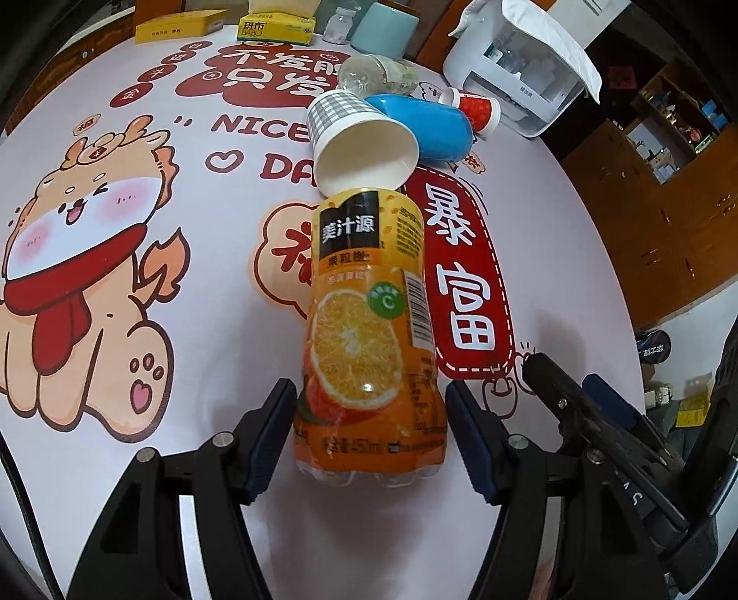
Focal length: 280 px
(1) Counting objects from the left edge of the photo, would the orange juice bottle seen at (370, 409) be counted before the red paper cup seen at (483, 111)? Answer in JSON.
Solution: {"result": "yes"}
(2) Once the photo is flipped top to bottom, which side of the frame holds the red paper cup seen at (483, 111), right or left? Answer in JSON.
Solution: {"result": "right"}
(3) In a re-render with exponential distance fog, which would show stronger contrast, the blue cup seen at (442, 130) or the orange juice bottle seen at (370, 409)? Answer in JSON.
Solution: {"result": "the orange juice bottle"}
